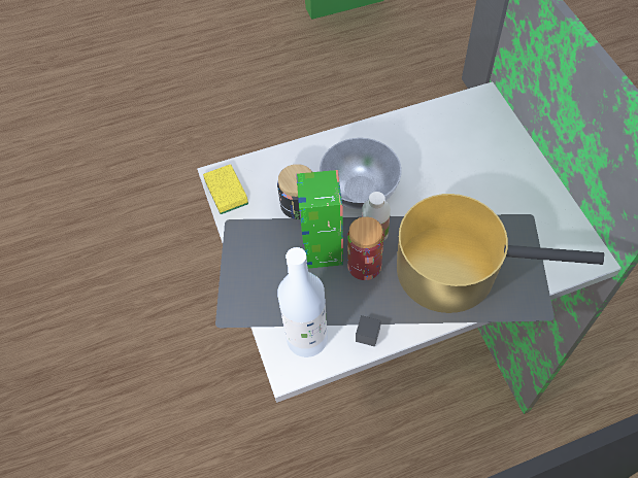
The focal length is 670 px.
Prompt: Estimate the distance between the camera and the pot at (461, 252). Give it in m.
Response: 1.33 m

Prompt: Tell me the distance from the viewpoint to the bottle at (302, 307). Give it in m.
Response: 1.07 m

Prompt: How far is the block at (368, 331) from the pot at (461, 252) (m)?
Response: 0.27 m

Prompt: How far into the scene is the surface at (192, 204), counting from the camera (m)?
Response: 2.55 m

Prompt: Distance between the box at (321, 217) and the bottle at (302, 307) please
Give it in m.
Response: 0.19 m

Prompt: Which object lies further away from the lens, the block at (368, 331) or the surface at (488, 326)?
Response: The surface at (488, 326)

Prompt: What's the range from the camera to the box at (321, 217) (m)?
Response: 1.18 m

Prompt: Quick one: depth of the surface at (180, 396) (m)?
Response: 2.16 m

